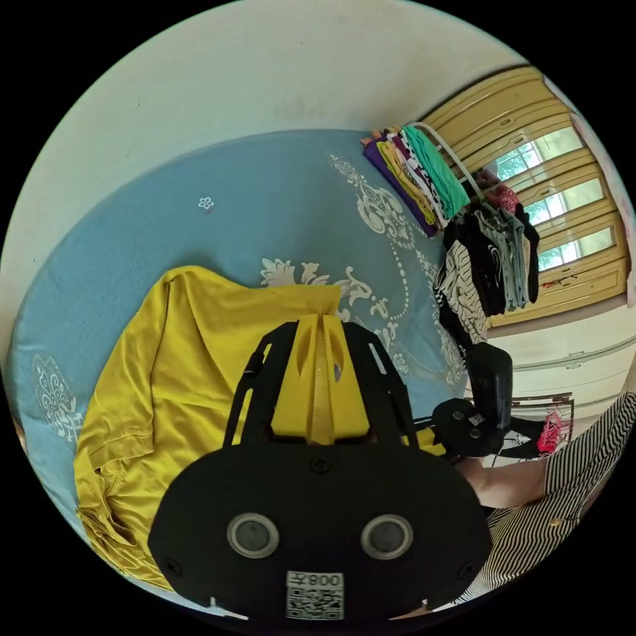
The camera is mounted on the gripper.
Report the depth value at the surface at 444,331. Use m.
Roughly 0.521 meters.
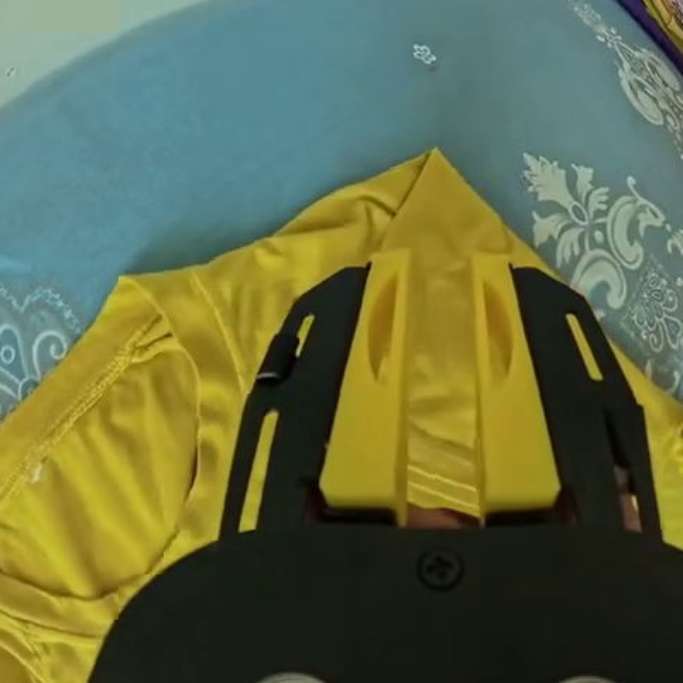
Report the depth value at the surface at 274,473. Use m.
Roughly 0.075 meters.
